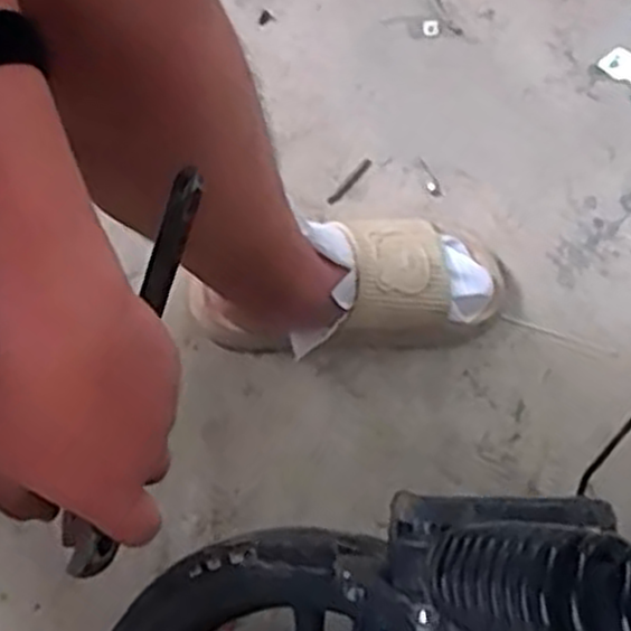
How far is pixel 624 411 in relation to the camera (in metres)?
0.820

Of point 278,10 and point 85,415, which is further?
point 278,10

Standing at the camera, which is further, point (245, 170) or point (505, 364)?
point (505, 364)

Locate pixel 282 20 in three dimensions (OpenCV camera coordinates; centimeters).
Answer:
(-3.6, -31.9, 93.9)

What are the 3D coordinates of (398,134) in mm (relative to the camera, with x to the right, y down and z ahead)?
(86, -186, 903)

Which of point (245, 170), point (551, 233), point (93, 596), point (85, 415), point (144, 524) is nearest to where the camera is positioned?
point (85, 415)

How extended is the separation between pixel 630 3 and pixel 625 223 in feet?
0.849

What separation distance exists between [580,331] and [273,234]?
0.353 m

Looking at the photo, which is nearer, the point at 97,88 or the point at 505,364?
the point at 97,88

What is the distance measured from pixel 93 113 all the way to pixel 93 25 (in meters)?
0.045

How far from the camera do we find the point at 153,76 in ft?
1.410

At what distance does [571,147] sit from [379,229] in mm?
248

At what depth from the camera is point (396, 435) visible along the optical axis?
0.808m

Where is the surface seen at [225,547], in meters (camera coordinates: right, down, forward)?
(-0.064, 0.163, 0.638)

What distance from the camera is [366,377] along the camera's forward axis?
0.828 metres

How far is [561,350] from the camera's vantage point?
0.838m

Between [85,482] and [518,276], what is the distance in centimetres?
58.3

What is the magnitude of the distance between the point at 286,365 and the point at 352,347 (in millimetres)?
64

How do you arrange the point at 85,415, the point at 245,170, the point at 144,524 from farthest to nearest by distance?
the point at 245,170 → the point at 144,524 → the point at 85,415

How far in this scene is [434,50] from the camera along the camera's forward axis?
0.938 m

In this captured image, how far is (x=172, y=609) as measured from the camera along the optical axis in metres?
0.654

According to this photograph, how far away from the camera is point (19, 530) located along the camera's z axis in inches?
31.04

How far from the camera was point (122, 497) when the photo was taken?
0.386 meters
